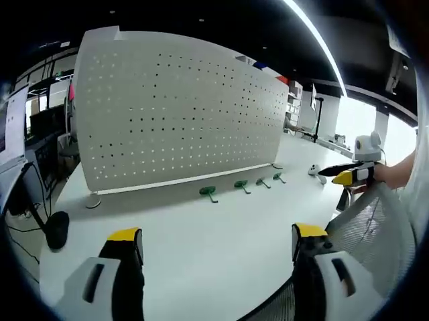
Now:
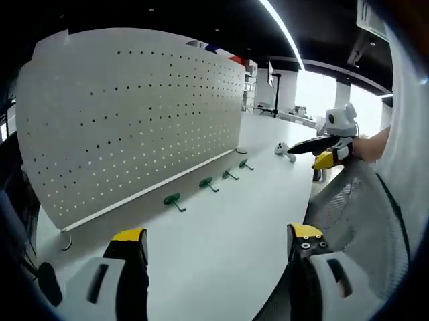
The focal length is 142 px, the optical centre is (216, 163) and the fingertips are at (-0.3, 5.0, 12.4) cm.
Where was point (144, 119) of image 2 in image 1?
[187, 117]
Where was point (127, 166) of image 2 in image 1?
[164, 155]
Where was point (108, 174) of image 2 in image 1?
[145, 157]
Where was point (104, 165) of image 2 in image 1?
[143, 148]
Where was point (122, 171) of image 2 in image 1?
[158, 158]
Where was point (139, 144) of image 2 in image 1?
[180, 137]
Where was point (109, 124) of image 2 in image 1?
[155, 114]
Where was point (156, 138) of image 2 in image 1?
[196, 136]
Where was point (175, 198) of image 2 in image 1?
[210, 190]
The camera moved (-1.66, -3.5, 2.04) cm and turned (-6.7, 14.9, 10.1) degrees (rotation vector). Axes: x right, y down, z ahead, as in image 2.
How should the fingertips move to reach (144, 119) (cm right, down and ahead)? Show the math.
Match in image 1: (187, 117)
Lens distortion: too large to triangulate
Depth ≈ 26.9 cm
Right of the camera ≈ -15.6 cm
Down from the camera ≈ -9.6 cm
Offset = (right, down, depth) - fingertips = (-15.6, -9.6, 26.9) - (-0.3, 5.0, 12.4) = (-15.3, -14.6, 14.5) cm
Between the fingers? no
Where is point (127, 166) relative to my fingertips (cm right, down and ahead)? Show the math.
Match in image 1: (164, 155)
Lens distortion: too large to triangulate
Depth ≈ 27.2 cm
Right of the camera ≈ -20.0 cm
Down from the camera ≈ 0.7 cm
Offset = (right, down, depth) - fingertips = (-20.0, 0.7, 27.2) - (-0.3, 5.0, 12.4) = (-19.7, -4.3, 14.8) cm
Between the fingers? no
